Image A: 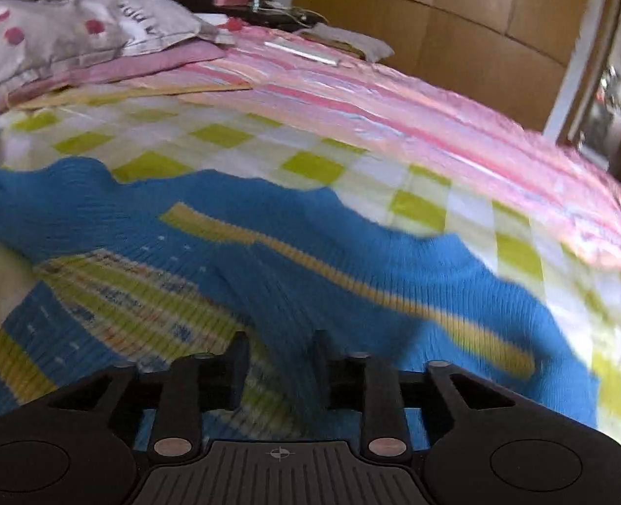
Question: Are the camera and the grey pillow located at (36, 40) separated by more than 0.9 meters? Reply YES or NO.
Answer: NO

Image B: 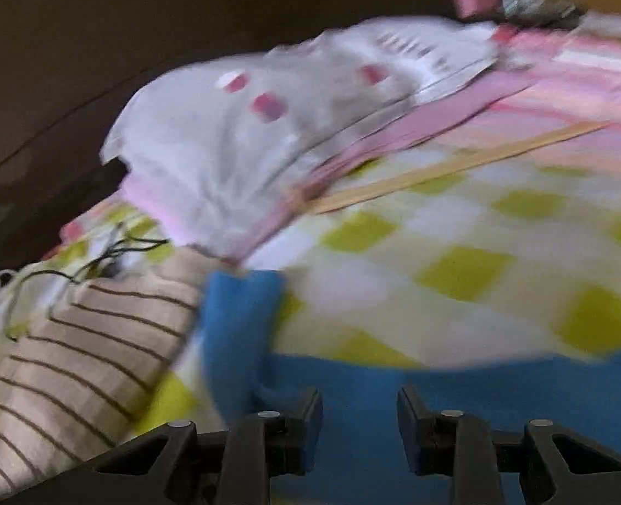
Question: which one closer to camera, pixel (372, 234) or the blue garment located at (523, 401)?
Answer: the blue garment located at (523, 401)

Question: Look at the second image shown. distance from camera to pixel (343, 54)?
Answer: 0.53 meters

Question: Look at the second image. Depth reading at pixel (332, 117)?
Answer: 0.46 meters

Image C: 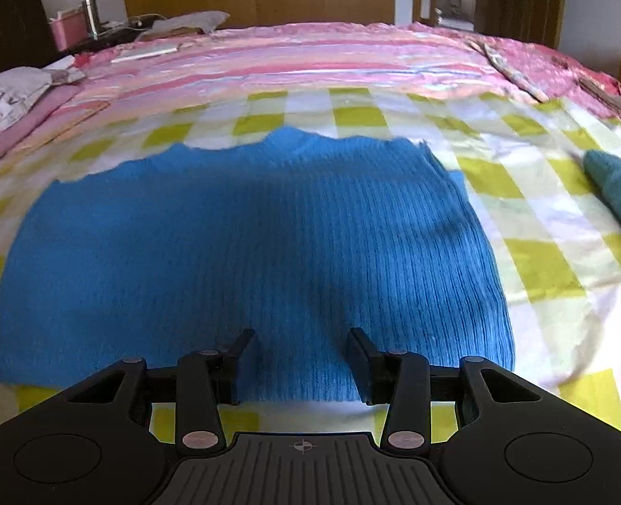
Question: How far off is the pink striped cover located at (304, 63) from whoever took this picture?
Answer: 0.57 meters

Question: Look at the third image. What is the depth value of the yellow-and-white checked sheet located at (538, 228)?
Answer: 0.24 meters

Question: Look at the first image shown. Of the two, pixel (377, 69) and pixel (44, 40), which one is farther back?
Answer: pixel (377, 69)

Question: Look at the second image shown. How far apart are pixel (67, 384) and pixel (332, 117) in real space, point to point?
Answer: 0.38 meters

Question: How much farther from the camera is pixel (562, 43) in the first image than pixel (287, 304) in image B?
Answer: 1.09 meters

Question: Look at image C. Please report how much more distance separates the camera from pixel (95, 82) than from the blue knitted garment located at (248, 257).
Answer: 0.49 meters

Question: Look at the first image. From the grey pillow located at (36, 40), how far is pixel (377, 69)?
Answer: 0.88 meters

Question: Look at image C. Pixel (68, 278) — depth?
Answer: 0.20 meters

